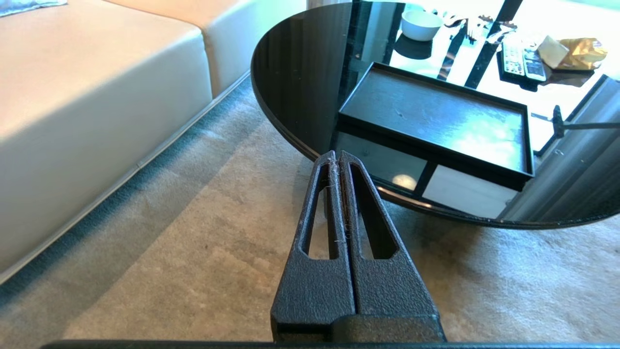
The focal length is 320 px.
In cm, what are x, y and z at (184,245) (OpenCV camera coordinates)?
(-35.8, 18.1, 90.0)

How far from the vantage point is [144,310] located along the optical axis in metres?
0.774

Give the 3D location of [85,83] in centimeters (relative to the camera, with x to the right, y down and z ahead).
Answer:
(-48.8, -21.5, 68.0)

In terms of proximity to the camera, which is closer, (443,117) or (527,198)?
(527,198)

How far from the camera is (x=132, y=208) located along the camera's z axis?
0.973m

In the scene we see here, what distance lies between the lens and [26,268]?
82.5 centimetres

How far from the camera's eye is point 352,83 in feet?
2.338

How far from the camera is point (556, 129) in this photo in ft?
2.127

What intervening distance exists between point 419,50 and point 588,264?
82.4 centimetres

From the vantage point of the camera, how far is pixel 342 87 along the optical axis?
698 mm

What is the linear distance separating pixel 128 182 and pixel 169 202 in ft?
0.568

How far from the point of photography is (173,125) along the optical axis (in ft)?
3.233

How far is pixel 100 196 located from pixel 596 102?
123.3 cm

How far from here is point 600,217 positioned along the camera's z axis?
0.491 metres

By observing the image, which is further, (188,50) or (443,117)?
(188,50)

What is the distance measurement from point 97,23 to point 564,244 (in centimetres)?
156.1

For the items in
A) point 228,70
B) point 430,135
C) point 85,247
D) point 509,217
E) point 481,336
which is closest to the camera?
point 509,217

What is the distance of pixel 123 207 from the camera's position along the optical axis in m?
0.974

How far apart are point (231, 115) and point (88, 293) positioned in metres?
0.794

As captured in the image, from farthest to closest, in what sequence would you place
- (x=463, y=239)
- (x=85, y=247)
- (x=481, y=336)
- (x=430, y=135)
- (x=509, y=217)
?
(x=463, y=239)
(x=85, y=247)
(x=481, y=336)
(x=430, y=135)
(x=509, y=217)

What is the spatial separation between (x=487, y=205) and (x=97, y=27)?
1.055 m

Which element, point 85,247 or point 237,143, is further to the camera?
point 237,143

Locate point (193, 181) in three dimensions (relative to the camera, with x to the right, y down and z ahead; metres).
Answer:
(-0.392, 0.000, 1.065)
